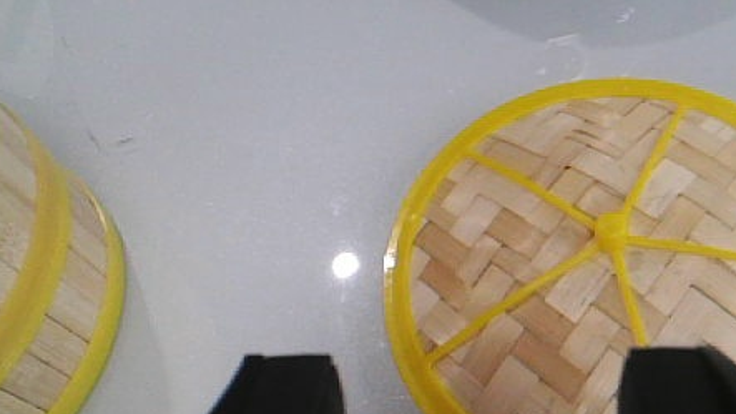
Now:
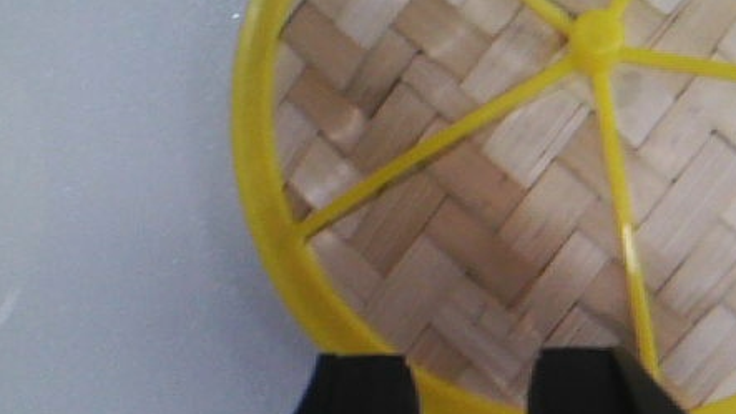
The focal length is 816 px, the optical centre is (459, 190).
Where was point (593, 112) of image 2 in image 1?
[614, 275]
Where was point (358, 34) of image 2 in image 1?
[463, 238]
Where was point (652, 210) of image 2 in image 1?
[657, 334]
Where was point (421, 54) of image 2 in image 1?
[504, 246]
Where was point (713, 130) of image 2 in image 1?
[691, 285]
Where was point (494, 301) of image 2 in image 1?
[558, 398]
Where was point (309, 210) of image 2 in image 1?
[435, 345]
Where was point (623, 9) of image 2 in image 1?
[627, 214]
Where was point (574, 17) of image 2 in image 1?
[597, 218]
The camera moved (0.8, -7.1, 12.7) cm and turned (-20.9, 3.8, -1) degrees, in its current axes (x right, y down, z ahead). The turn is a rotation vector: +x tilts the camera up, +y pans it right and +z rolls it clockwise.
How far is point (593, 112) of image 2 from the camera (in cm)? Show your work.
In image 1: (614, 275)
Lens distortion: small
Corrected for the turn = (614, 275) rotated by (20.9, -3.8, 1) degrees = (563, -25)
Shift in y = -25 - 112 = -137 px
Pixels from centre = -25 - 190 = -215 px
Depth = (focal length × move down - pixels from centre × move ahead) / shift = (816 × (-7.1) - (-215) × 12.7) / (-137) = (-5793.6 - (-2730.5)) / (-137) = -3063.1 / (-137) = 22.4 cm
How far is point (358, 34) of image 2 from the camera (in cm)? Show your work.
In image 1: (463, 238)
Lens distortion: small
Corrected for the turn = (463, 238) rotated by (20.9, -3.8, 1) degrees = (409, -69)
Shift in y = -69 - 34 = -103 px
Pixels from centre = -69 - 190 = -259 px
Depth = (focal length × move down - pixels from centre × move ahead) / shift = (816 × (-7.1) - (-259) × 12.7) / (-103) = (-5793.6 - (-3289.3)) / (-103) = -2504.3 / (-103) = 24.3 cm
